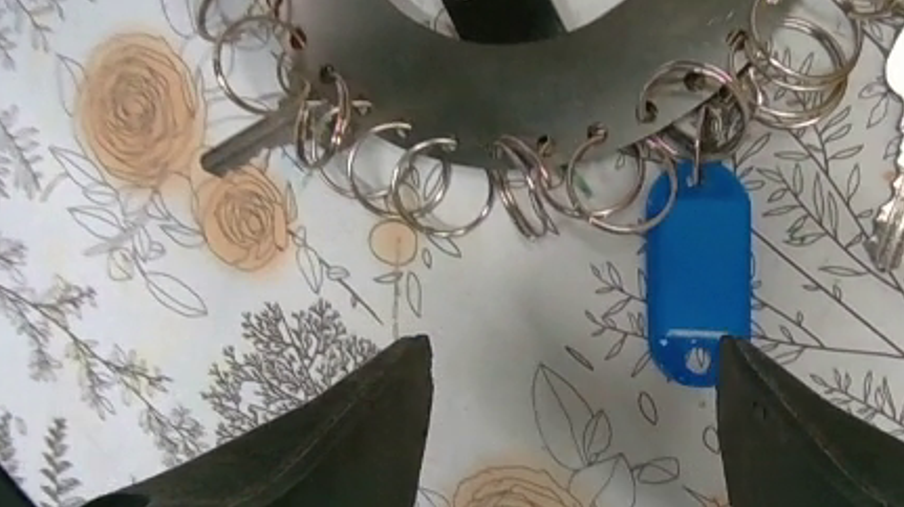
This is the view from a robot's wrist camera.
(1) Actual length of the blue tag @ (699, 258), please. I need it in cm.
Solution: about 4.5cm
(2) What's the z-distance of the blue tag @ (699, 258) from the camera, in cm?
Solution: about 17.1cm
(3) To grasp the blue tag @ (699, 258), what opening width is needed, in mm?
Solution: about 22mm
